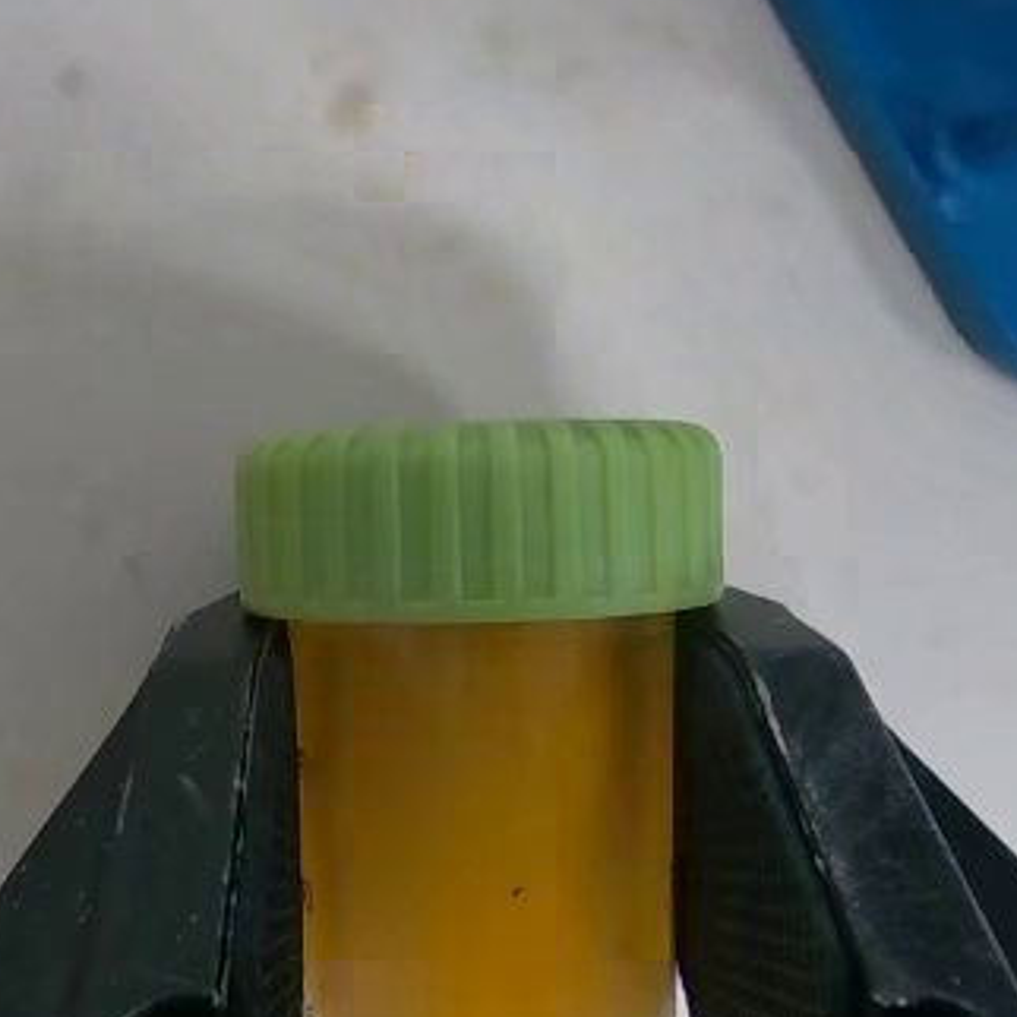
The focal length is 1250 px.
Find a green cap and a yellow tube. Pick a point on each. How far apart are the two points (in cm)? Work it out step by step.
Green cap: at (484, 516), depth: about 7.9 cm
Yellow tube: at (484, 914), depth: about 8.3 cm
Offset in the image plane: about 2.7 cm
Depth offset = 8.3 - 7.9 = 0.4 cm
Distance = sqrt(offset in the image plane^2 + depth offset^2) = sqrt(2.7^2 + 0.4^2) = 2.7 cm
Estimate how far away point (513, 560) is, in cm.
8.0
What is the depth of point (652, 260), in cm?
11.2
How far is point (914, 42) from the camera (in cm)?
11.2
